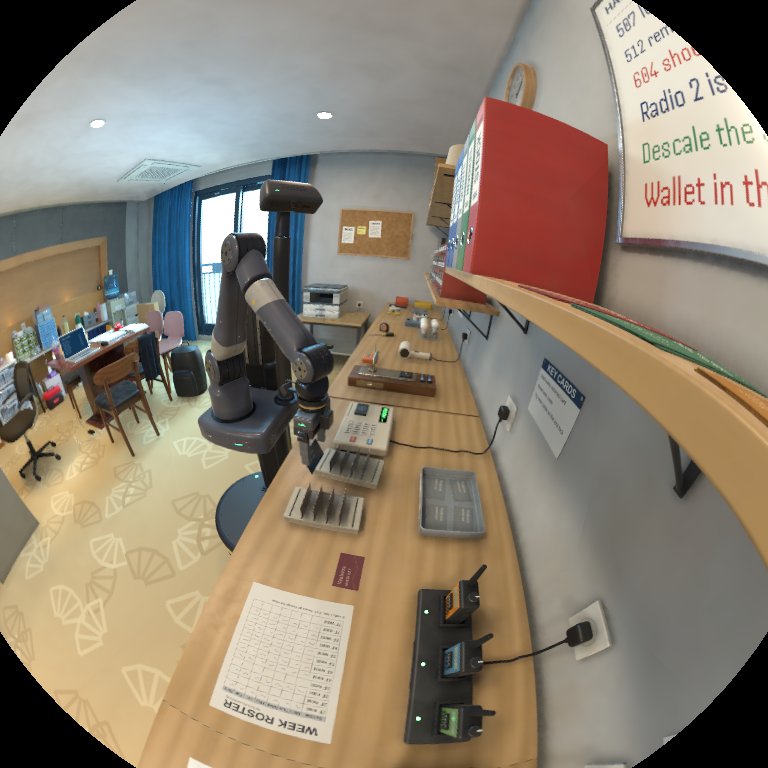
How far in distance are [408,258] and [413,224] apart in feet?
1.425

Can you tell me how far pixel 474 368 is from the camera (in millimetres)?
1325

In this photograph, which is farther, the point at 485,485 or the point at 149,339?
the point at 149,339

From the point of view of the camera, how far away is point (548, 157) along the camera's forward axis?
0.276 meters

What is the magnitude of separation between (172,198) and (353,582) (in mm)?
5207

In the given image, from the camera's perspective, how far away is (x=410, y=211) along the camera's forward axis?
283.2 cm

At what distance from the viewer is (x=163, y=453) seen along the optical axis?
5.366 feet

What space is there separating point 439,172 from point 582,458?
47.82 inches

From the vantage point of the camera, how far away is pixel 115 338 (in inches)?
69.64

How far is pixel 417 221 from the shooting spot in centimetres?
287.8

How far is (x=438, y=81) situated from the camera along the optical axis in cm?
91.0

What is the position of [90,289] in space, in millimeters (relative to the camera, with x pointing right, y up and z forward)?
(-4498, 1448, 2293)

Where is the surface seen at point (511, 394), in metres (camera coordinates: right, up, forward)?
(0.401, -0.033, 0.804)

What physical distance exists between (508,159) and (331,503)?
77.3cm

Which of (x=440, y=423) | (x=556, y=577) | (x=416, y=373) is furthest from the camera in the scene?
(x=416, y=373)

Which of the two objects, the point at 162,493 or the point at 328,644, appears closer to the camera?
the point at 328,644

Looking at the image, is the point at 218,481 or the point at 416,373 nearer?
the point at 416,373

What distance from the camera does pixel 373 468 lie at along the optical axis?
2.454 ft

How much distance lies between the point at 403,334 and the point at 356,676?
77.94 inches

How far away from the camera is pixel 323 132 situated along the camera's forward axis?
1767 mm

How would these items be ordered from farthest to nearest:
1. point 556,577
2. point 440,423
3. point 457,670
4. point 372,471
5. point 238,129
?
point 238,129, point 440,423, point 372,471, point 556,577, point 457,670

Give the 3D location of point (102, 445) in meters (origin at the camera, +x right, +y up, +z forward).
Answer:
(-2.506, -0.547, 1.486)

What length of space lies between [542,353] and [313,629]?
2.610ft
